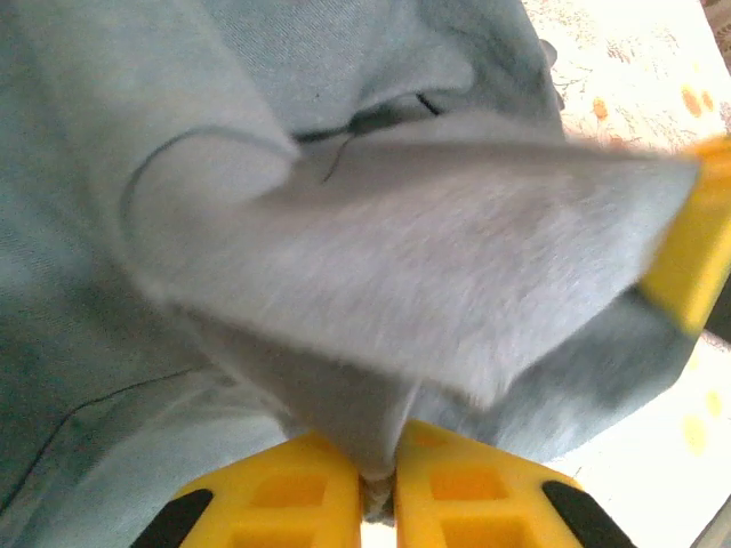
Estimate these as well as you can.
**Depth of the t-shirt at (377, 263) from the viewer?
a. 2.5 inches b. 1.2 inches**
a.

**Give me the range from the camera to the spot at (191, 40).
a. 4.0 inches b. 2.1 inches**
a.

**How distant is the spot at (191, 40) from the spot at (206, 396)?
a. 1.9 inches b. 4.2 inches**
b.

